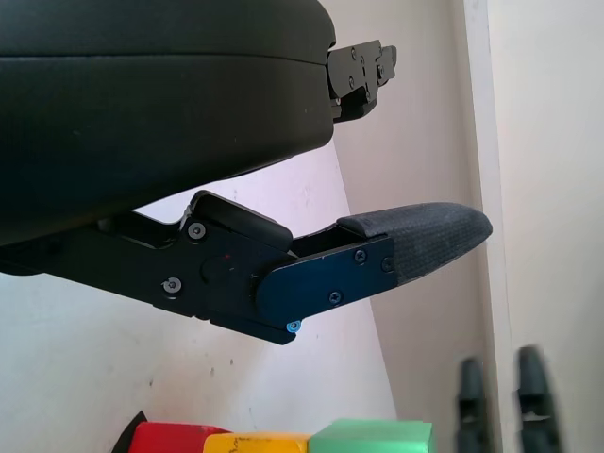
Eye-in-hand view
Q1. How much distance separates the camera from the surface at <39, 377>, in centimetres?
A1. Looks like 14.9cm.

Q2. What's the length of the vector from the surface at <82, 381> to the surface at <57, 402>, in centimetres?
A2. Straight line: 1.3cm.

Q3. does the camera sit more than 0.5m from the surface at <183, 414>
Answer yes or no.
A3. no

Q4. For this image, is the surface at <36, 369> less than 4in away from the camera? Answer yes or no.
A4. no

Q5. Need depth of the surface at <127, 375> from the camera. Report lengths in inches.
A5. It's about 7.5in away.

